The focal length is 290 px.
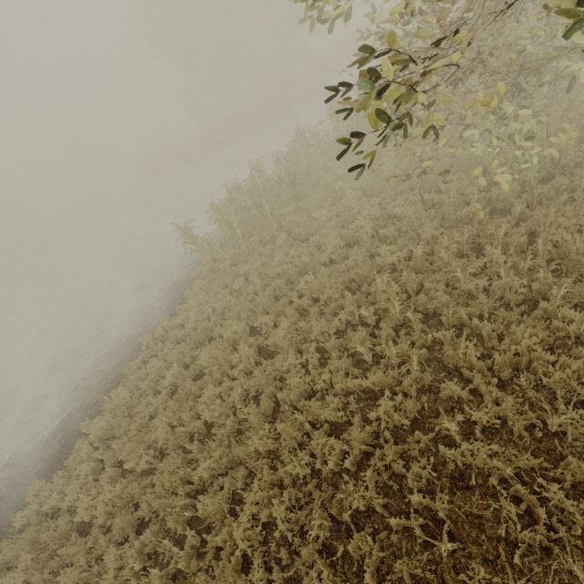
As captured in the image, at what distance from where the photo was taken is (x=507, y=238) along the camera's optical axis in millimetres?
6125

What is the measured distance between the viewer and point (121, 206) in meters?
32.7

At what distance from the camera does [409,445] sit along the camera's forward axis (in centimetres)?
474

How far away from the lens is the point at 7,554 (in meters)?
6.23

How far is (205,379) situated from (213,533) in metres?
3.09

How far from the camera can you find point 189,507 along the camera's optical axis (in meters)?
5.46

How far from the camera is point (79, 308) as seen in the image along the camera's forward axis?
54.9 ft

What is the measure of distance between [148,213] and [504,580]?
91.5ft

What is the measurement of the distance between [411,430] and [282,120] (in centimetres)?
2623

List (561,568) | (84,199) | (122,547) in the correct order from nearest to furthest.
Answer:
(561,568) < (122,547) < (84,199)

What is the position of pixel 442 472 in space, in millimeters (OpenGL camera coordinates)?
(2225, -2671, -4328)

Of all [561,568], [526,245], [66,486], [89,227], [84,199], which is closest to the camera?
[561,568]

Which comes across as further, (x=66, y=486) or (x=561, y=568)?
(x=66, y=486)

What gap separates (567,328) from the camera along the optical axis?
470 centimetres

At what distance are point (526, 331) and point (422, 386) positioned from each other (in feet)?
6.10

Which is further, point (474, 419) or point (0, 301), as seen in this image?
point (0, 301)

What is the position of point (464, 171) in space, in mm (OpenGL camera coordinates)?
(4975, 3497, -8445)

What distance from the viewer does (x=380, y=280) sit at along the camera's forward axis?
21.9 ft

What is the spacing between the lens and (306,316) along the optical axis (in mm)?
7789

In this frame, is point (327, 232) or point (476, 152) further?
point (327, 232)

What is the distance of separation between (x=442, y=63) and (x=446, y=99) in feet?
3.15
